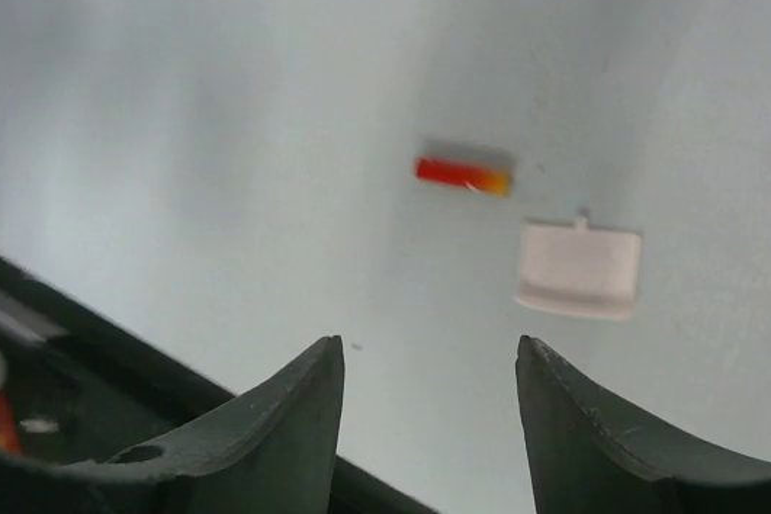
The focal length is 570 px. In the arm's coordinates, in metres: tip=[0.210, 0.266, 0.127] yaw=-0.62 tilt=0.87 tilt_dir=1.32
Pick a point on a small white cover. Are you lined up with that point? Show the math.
Small white cover: pixel (580, 270)
Going straight down, the gripper lands at: (531, 300)
Gap right in the image ≈ 0.021 m
Gap up in the image ≈ 0.014 m
Image right, in the arm's axes = (cos(yaw), sin(yaw)) = (cos(-0.62), sin(-0.62)) = (0.814, -0.581)
Image up, in the arm's axes = (-sin(yaw), cos(yaw)) = (0.581, 0.814)
Move = gap right × image right + gap up × image up = 0.021 × (0.814, -0.581) + 0.014 × (0.581, 0.814) = (0.025, -0.001) m
Target = tip + move = (0.210, 0.266) + (0.025, -0.001) = (0.235, 0.265) m
Distance to move = √(0.025² + (-0.001)²) = 0.025 m
Lined up (within 0.02 m)? 0.025 ≥ 0.02, so no
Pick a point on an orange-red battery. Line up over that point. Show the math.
Orange-red battery: pixel (492, 180)
Going straight down, the gripper lands at: (531, 300)
Gap right in the image ≈ -0.014 m
Gap up in the image ≈ 0.052 m
Image right, in the arm's axes = (cos(yaw), sin(yaw)) = (cos(-0.62), sin(-0.62)) = (0.814, -0.581)
Image up, in the arm's axes = (-sin(yaw), cos(yaw)) = (0.581, 0.814)
Move = gap right × image right + gap up × image up = -0.014 × (0.814, -0.581) + 0.052 × (0.581, 0.814) = (0.019, 0.050) m
Target = tip + move = (0.210, 0.266) + (0.019, 0.050) = (0.229, 0.316) m
Distance to move = √(0.019² + 0.050²) = 0.053 m
Lined up before the move (within 0.02 m)? 0.053 ≥ 0.02, so no
